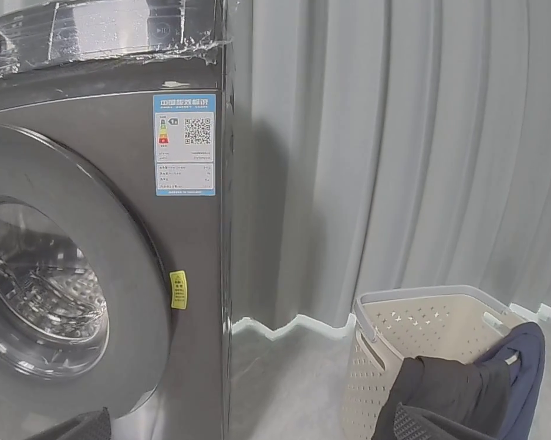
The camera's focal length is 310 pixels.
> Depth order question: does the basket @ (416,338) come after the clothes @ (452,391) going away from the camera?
yes
